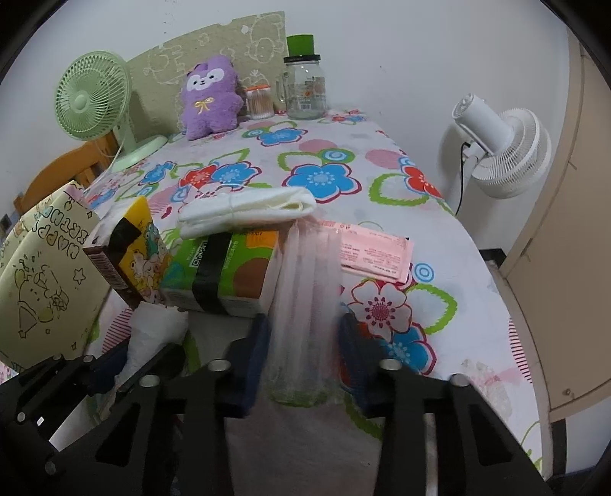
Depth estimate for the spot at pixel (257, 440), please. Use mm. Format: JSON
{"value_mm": 89}

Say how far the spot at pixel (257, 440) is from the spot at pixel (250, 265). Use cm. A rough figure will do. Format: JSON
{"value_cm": 10}

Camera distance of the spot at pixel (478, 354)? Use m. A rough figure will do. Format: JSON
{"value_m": 0.10}

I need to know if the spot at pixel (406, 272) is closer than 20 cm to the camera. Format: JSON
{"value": true}

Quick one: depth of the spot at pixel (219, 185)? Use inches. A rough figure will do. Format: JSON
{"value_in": 10}

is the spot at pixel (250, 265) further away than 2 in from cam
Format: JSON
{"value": true}

